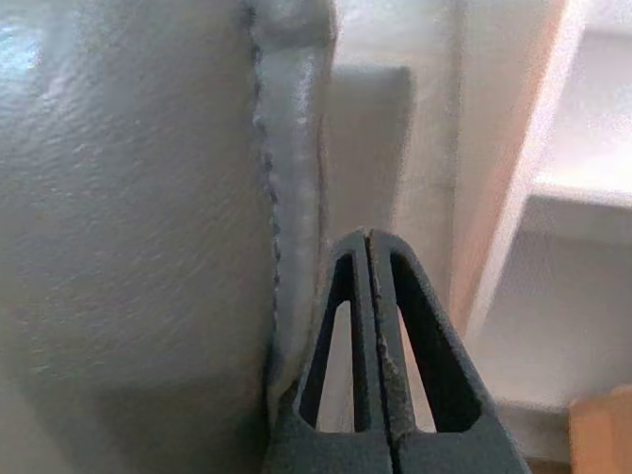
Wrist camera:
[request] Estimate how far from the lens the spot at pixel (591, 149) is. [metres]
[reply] 0.530 m from the camera.
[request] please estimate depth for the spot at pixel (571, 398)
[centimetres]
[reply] It's roughly 73.9 cm from the lens.
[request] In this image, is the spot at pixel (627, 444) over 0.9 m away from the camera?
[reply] No.
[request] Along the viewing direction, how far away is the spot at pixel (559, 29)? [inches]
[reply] I'd estimate 15.8 in.
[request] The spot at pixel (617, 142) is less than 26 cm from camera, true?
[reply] No.
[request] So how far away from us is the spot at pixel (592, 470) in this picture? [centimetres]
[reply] 63.5 cm or so.
